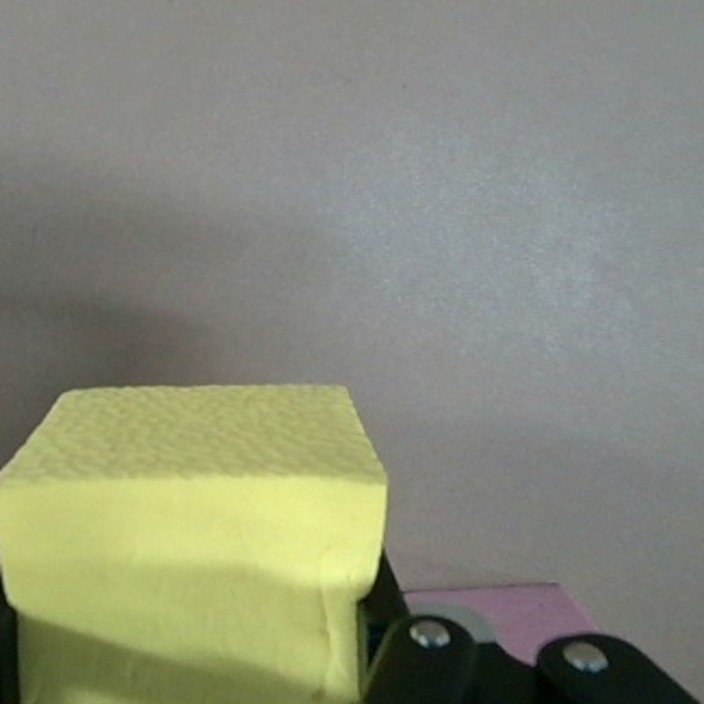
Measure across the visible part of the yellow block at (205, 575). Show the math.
Real size ≈ 5.4 cm
Opposite edges: (3, 575), (373, 575)
Apparent size = 373 − 3 = 370 px
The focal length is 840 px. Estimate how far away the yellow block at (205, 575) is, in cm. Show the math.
Depth = focal length × real size / apparent size = 840 × 5.4 / 370 = 12.3 cm
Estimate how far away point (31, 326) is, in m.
0.30
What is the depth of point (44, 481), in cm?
12.2
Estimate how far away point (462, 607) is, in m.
0.30
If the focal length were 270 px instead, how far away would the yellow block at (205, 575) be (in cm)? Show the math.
Depth = focal length × real size / apparent size = 270 × 5.4 / 370 = 3.9 cm
